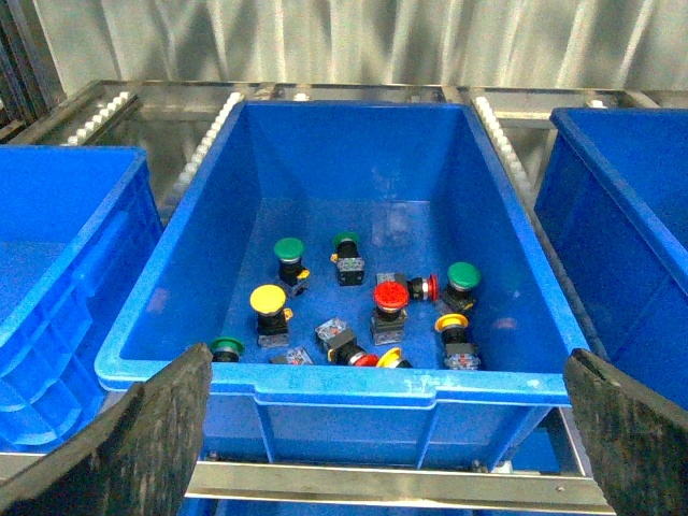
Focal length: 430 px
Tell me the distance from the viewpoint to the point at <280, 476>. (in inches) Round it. approx. 15 inches
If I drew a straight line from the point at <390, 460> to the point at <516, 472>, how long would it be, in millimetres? approx. 114 millimetres
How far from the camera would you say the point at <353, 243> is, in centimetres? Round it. approx. 64 centimetres
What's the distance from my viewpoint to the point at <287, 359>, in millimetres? approx. 481 millimetres
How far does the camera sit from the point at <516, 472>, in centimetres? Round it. approx. 39 centimetres
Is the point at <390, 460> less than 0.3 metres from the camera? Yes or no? no
